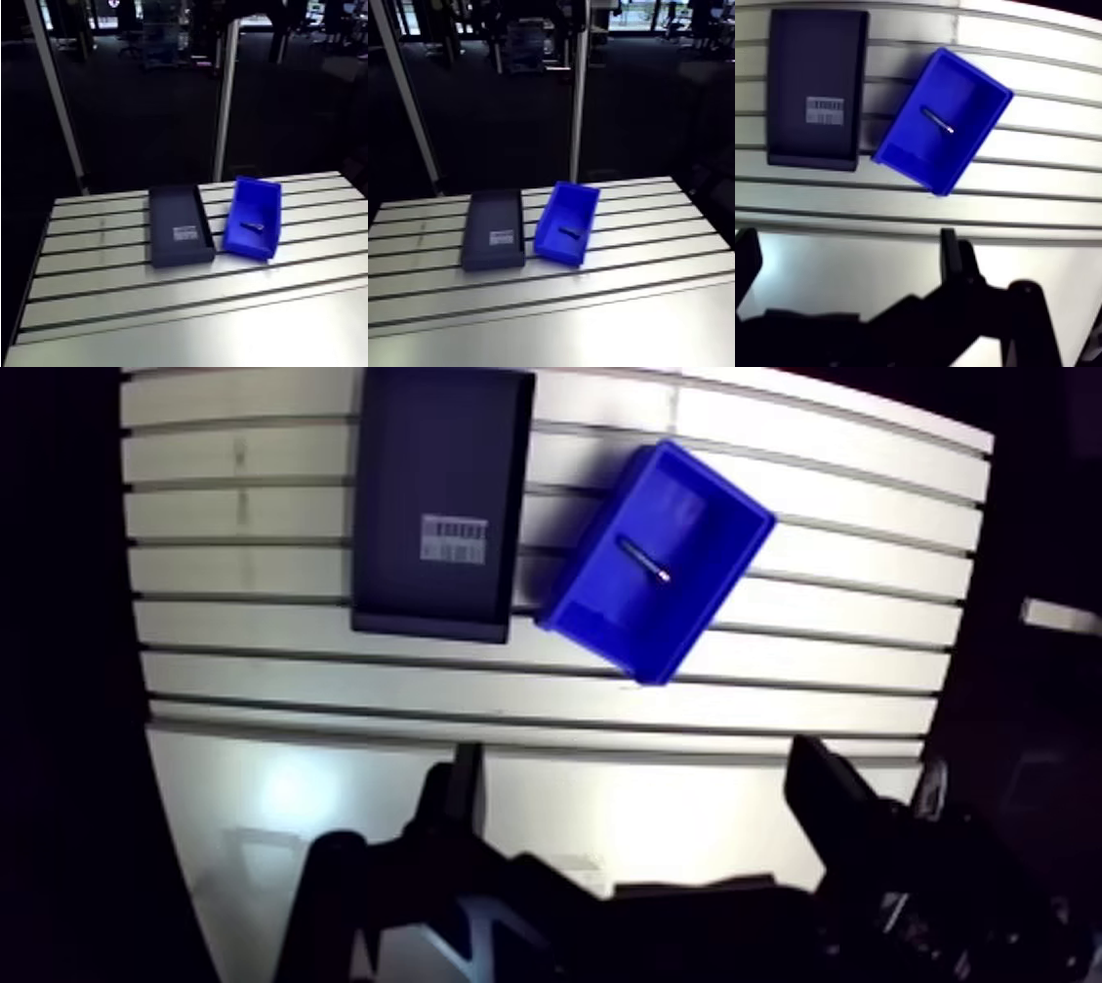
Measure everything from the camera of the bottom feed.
### How far is the tray @ (x=440, y=467) from where the picture was taken?
0.458 m

### what is distance between the bin @ (x=601, y=645) and the table @ (x=491, y=687)
0.106 m

### Let me know the depth of the bin @ (x=601, y=645).
0.486 m

### distance camera the spot at pixel (x=282, y=473)
0.460 m

### What's the distance to the table @ (x=491, y=687) from the camera position?
0.538 m

